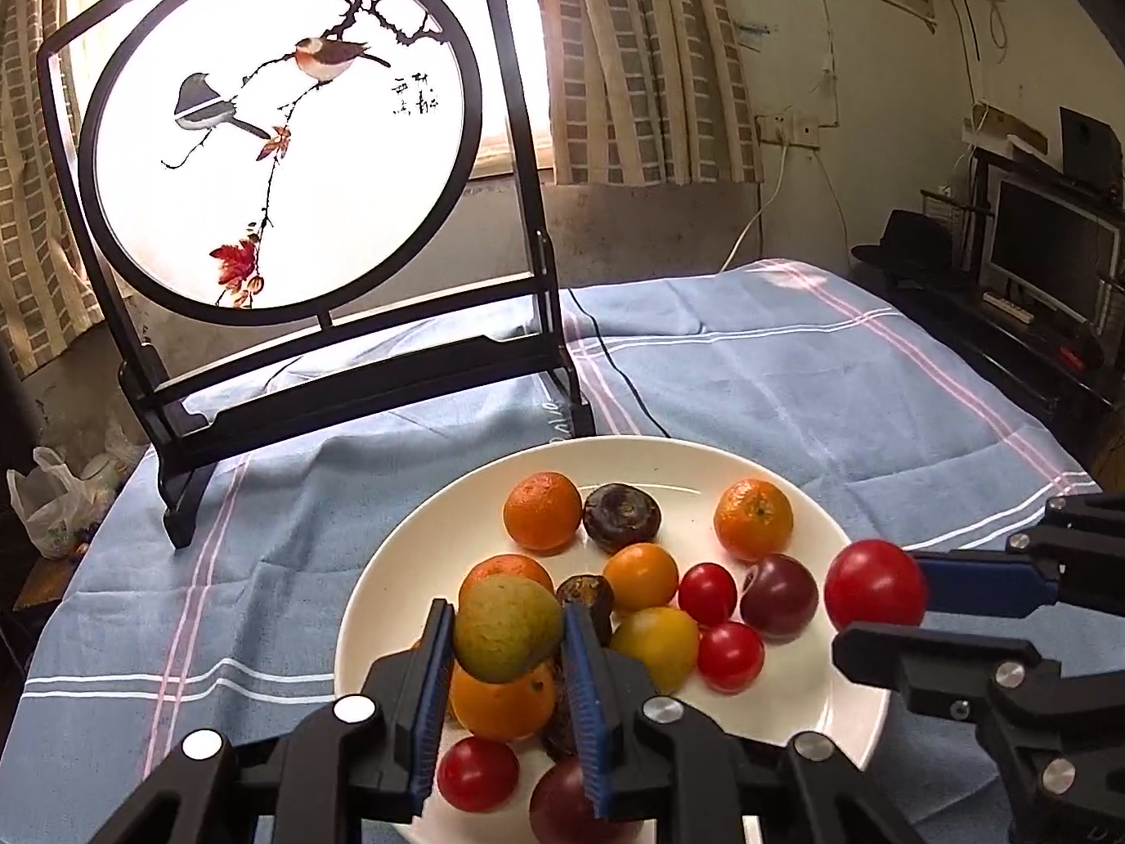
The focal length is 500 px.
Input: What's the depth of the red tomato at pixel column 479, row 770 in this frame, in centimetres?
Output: 16.5 cm
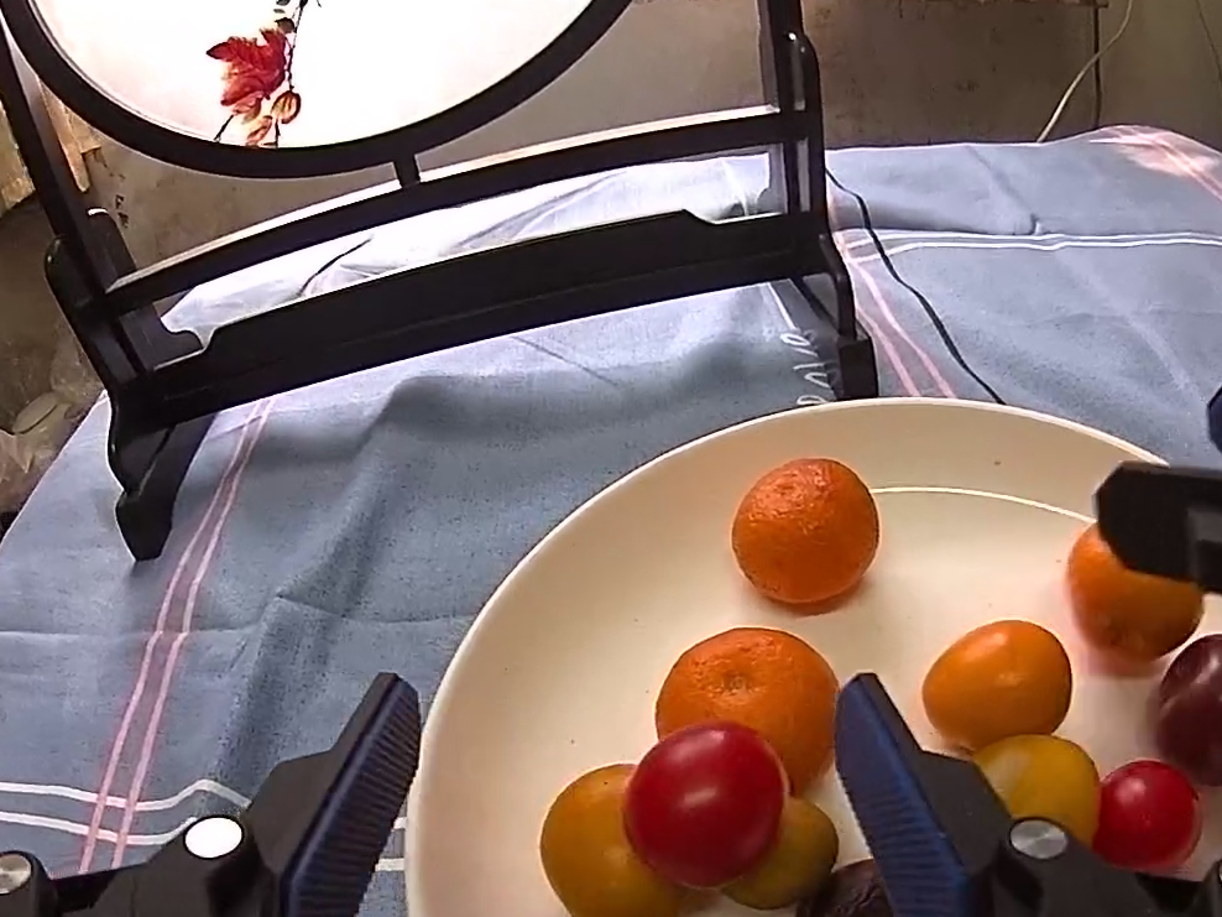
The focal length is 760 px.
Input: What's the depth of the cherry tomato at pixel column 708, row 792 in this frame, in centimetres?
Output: 12.7 cm
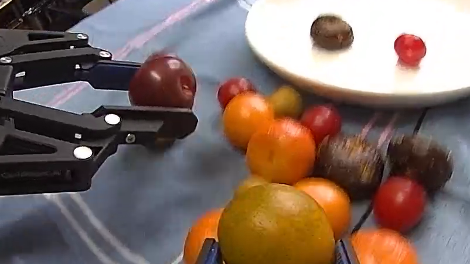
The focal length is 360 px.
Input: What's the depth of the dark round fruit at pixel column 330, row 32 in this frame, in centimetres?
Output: 30.6 cm
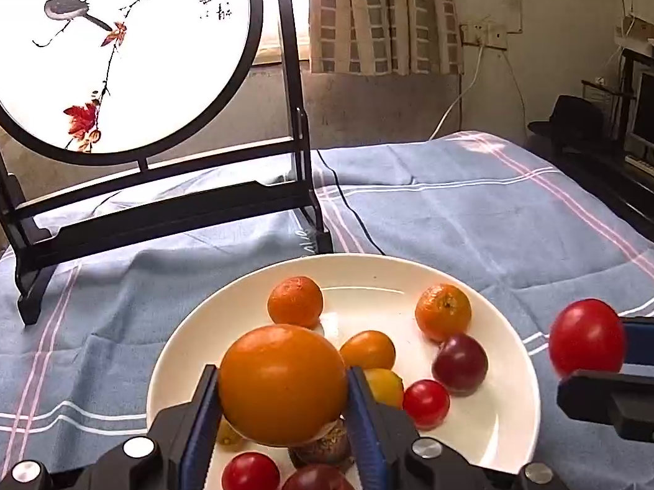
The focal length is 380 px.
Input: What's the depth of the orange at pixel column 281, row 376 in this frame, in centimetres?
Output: 9.8 cm
